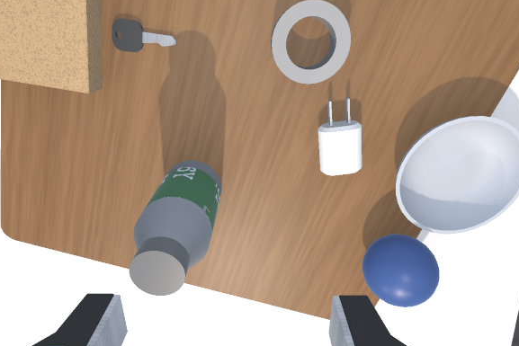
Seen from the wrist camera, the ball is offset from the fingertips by 4.6 inches to the right.
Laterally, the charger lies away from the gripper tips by 2.8 inches to the right.
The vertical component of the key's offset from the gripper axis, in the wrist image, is 3.4 inches up.
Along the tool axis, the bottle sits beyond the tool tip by 3.0 inches.
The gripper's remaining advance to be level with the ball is 4.5 inches.
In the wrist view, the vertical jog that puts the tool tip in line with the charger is 0.5 inches up.
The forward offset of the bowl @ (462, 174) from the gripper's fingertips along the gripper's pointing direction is 6.3 inches.
